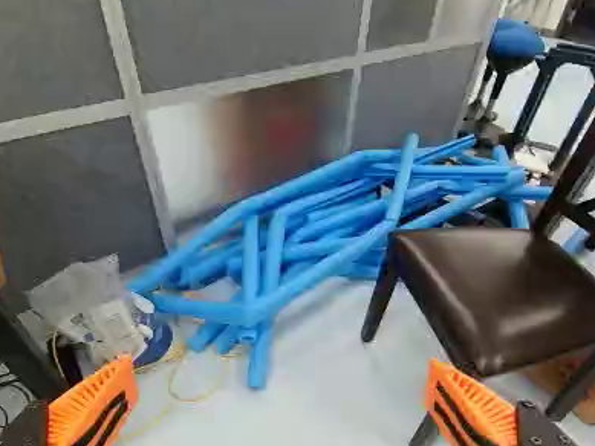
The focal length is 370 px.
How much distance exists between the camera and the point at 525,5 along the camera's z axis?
21.248 ft

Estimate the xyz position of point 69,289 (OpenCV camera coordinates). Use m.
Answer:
(-0.594, 0.171, 0.909)

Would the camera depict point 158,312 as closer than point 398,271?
No

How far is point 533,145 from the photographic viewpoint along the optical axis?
2.23 m

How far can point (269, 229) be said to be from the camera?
4.398 ft

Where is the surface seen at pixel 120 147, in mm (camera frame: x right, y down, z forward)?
(-512, -213, 1086)

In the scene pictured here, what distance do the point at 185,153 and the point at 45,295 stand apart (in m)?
0.59

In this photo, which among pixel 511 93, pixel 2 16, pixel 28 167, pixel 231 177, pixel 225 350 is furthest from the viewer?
pixel 511 93

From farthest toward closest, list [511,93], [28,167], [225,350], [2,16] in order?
[511,93], [225,350], [28,167], [2,16]

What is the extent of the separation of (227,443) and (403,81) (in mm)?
1624

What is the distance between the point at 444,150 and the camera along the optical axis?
6.176 ft

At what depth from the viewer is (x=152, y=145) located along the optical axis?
114.1 centimetres

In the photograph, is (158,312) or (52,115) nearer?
(52,115)

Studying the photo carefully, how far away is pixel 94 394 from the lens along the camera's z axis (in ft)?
0.43

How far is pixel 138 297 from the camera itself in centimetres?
107.1

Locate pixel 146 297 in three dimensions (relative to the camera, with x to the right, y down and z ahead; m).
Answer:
(-0.503, 0.245, 1.169)

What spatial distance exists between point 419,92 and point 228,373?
5.113 ft

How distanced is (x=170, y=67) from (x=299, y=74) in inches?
18.17

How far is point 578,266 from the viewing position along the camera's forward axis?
0.89 metres

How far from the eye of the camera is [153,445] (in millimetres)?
876

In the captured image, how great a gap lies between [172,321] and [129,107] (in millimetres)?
672

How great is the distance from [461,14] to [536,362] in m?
1.64
